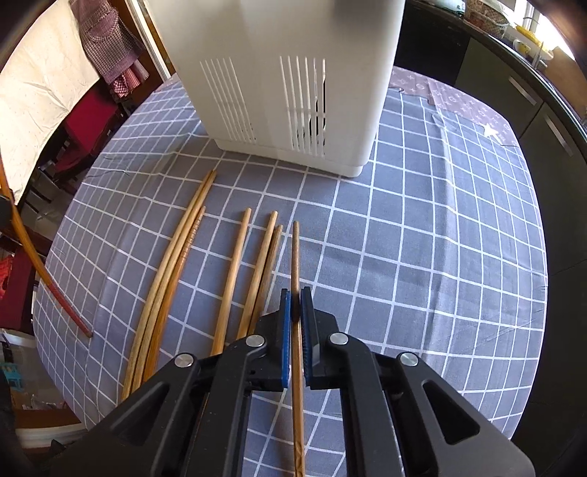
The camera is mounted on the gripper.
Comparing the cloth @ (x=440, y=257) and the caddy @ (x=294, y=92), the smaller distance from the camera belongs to the caddy.
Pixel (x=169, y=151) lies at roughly 0.20 m from the camera.
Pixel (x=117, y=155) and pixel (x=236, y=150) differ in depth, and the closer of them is pixel (x=236, y=150).
